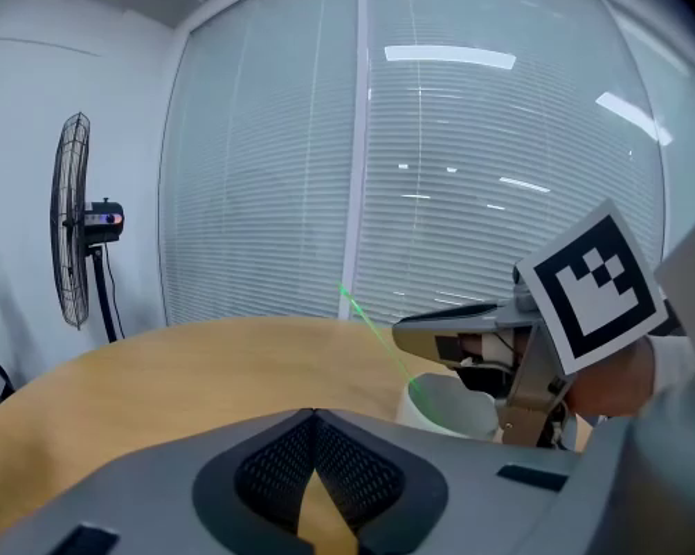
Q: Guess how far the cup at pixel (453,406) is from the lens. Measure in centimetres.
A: about 20.0 cm
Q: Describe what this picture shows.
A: A gripper points over a wooden table, where a second hand-held gripper with a black-and-white square marker is beside a white cup holding a thin green stick, with a black fan and glass panels with blinds behind.
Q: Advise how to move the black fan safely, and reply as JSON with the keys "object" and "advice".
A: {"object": "black fan", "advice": "Switch it off and unplug it first, then hold it by the stand and keep fingers away from the blades."}
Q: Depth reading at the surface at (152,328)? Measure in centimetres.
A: about 102.6 cm
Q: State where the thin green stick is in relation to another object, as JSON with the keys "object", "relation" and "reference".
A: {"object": "thin green stick", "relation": "in", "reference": "white cup"}
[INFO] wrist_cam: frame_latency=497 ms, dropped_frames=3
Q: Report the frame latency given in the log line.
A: The frame latency is 497 ms.
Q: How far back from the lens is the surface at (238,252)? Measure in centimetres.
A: about 78.5 cm
